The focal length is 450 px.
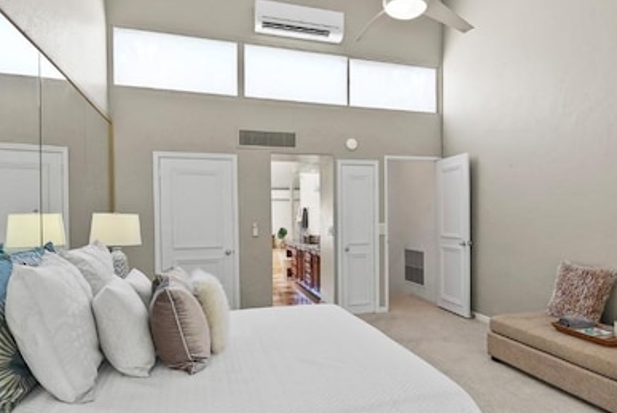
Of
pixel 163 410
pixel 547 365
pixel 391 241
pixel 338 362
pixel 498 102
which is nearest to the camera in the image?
pixel 163 410

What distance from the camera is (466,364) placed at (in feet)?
12.5

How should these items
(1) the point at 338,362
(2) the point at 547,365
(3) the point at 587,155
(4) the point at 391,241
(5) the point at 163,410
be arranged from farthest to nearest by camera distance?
(4) the point at 391,241 → (3) the point at 587,155 → (2) the point at 547,365 → (1) the point at 338,362 → (5) the point at 163,410

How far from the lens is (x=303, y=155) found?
568 cm

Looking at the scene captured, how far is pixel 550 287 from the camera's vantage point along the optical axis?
13.9ft

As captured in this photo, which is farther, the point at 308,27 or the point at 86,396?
the point at 308,27

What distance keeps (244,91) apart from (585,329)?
4.27 metres

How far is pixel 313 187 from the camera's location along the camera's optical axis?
8.93 meters

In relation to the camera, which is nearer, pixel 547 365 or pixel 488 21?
pixel 547 365

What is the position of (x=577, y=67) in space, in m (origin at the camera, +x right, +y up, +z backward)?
(2.49, 1.28, -3.97)

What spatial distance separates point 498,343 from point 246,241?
10.0 ft

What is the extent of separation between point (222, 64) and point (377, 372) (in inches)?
174

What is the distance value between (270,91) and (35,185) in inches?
132

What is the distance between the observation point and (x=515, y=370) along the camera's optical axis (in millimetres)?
3582

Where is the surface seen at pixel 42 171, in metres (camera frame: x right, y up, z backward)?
(-1.48, 0.19, -2.73)

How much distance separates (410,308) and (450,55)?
11.3 feet

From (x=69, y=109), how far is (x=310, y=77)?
9.93 feet

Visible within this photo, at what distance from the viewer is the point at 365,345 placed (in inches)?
88.9

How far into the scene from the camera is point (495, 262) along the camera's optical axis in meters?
5.05

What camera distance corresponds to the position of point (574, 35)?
4.00 metres

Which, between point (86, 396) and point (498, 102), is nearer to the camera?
point (86, 396)

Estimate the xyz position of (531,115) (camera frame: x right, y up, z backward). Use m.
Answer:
(2.33, 0.94, -4.51)

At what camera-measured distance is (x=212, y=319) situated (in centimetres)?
221
